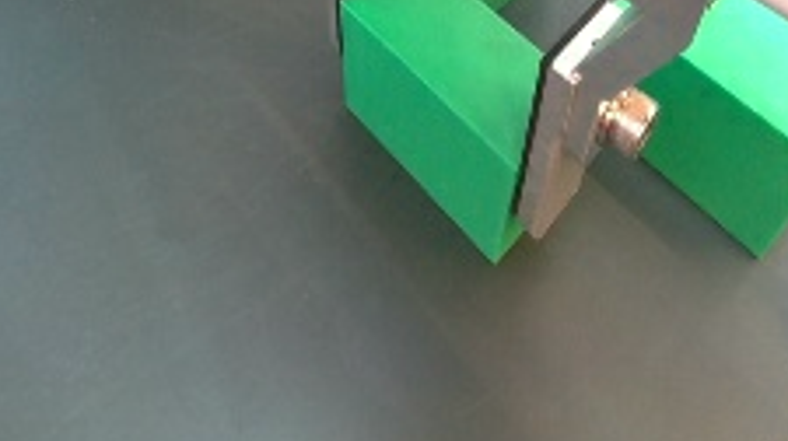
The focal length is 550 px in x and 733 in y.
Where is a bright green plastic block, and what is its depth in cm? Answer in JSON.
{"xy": [436, 71], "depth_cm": 14.7}
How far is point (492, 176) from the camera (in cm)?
14.1
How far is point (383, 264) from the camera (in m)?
0.145
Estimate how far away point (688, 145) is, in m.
0.165
